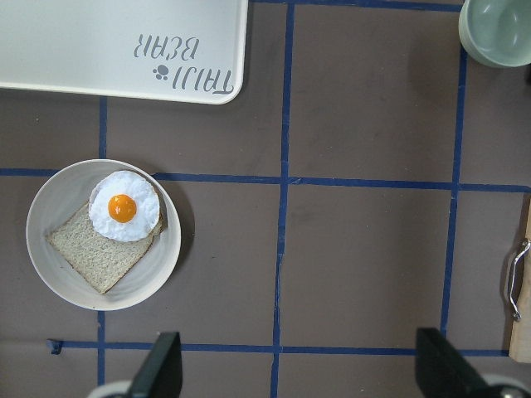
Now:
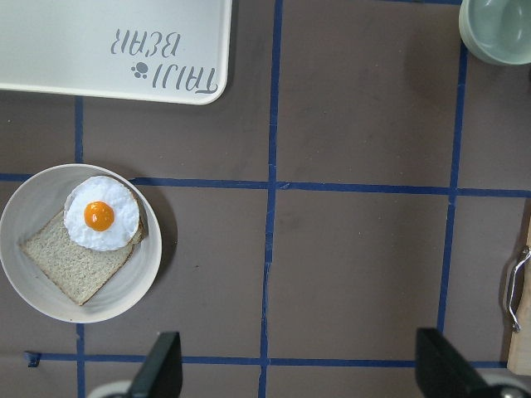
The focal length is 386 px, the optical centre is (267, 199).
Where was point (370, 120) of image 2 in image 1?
[376, 119]
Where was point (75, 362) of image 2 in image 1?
[95, 350]
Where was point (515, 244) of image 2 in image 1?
[515, 236]
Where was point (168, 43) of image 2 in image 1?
[187, 47]
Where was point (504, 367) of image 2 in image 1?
[506, 355]
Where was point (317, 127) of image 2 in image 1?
[326, 125]
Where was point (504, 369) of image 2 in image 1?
[506, 357]
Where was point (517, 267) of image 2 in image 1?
[517, 258]
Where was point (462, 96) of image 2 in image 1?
[463, 97]
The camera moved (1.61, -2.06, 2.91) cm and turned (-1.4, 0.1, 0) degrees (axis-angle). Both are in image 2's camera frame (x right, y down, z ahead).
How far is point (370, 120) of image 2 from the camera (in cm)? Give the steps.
Match in image 1: (376, 119)
Lens distortion: small
Corrected for the turn = (376, 119) rotated by (1.4, -0.1, 0) degrees = (376, 109)
Parallax in y = 109 - 120 = -11 px
Pixels from centre = 109 - 199 = -90 px
Depth = (focal length * move down - pixels from centre * move ahead) / parallax = (386 * (-2.06) - (-90) * 2.91) / (-11) = (-795.16 - (-261.9)) / (-11) = -533.26 / (-11) = 48.5 cm
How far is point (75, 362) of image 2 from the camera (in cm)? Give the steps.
Match in image 1: (95, 350)
Lens distortion: small
Corrected for the turn = (95, 350) rotated by (1.4, -0.1, 0) degrees = (96, 339)
Parallax in y = 339 - 362 = -23 px
Pixels from centre = 339 - 199 = 140 px
Depth = (focal length * move down - pixels from centre * move ahead) / parallax = (386 * (-2.06) - 140 * 2.91) / (-23) = (-795.16 - 407.4) / (-23) = -1202.56 / (-23) = 52.3 cm
